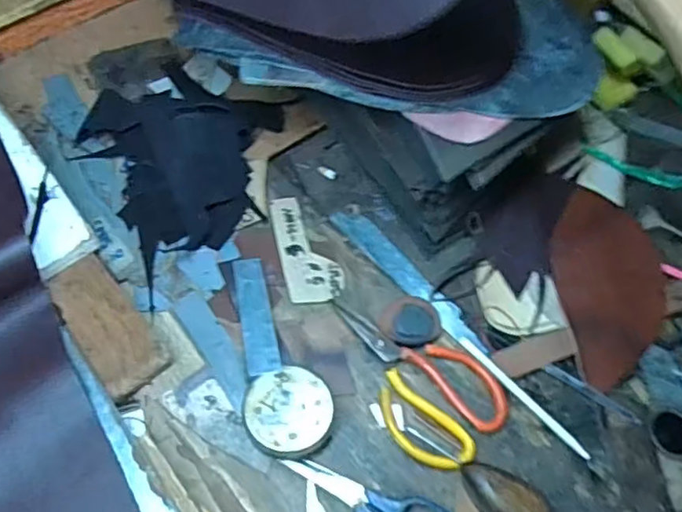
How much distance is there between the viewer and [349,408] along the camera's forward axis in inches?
21.33

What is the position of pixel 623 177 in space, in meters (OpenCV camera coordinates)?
(0.310, -0.086, 0.692)

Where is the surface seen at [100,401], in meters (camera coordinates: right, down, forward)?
(-0.203, 0.123, 0.505)

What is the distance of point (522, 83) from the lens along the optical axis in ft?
1.935

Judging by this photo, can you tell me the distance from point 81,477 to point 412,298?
32.7 cm

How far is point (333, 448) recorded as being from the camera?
523 millimetres

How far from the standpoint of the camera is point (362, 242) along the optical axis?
64.2cm

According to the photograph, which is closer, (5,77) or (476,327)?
(476,327)

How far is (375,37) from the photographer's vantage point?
0.466 meters

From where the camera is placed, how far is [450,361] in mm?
562

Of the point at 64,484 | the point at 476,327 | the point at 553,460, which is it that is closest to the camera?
the point at 64,484

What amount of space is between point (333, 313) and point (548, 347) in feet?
0.680

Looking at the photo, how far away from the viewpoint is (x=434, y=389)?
54.8 centimetres

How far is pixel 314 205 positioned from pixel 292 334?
152mm

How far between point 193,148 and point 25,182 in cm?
16.8

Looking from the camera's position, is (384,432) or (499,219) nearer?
(384,432)

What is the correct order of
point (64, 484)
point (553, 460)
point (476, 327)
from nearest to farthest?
1. point (64, 484)
2. point (553, 460)
3. point (476, 327)

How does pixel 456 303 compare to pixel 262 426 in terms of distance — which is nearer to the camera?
pixel 262 426

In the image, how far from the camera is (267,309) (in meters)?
0.569

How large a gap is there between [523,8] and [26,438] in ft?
2.023

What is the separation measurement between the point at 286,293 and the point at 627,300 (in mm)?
333

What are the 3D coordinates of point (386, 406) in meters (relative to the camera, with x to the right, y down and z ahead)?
(0.039, 0.131, 0.534)

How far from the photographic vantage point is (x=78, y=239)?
1.890ft
